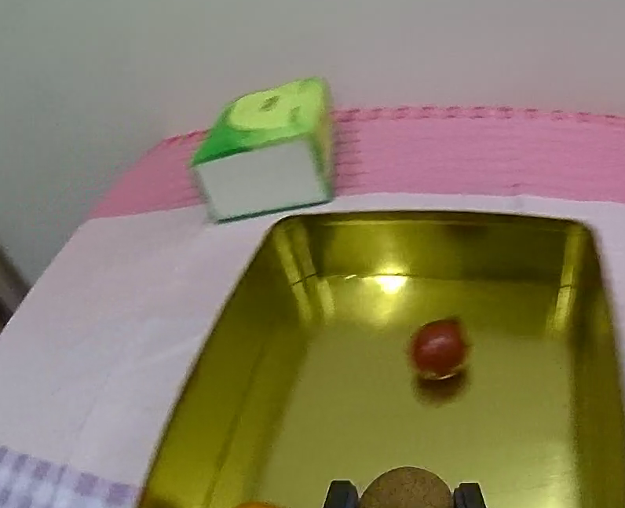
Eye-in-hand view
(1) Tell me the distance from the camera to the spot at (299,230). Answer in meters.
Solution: 0.283 meters
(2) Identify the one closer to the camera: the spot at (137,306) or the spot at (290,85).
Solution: the spot at (137,306)
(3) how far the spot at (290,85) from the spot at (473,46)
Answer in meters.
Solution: 0.173 meters
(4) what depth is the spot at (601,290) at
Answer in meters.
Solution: 0.189 meters
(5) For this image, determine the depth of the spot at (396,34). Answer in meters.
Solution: 0.436 meters
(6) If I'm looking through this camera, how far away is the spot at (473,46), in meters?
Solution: 0.418 meters
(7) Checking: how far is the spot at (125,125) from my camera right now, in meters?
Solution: 0.604 meters
